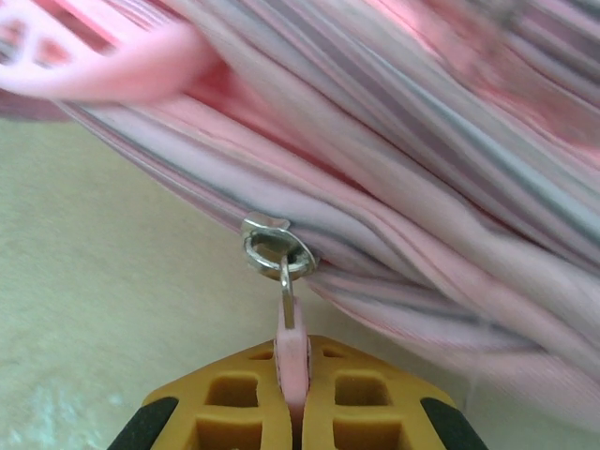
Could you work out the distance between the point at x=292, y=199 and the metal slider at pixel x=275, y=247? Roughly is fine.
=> Roughly 0.01 meters
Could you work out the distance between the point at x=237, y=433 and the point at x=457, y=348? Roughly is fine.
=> Roughly 0.04 meters
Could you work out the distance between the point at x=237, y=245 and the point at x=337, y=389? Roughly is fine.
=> Roughly 0.07 meters
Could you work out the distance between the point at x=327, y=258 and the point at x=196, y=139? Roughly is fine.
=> Roughly 0.03 meters
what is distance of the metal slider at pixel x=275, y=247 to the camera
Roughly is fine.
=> Roughly 0.07 meters
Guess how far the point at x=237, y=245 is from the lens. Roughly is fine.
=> Roughly 0.13 meters
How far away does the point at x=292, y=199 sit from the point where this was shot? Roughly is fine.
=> Roughly 0.07 meters
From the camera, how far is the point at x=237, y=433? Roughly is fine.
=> Roughly 0.06 meters
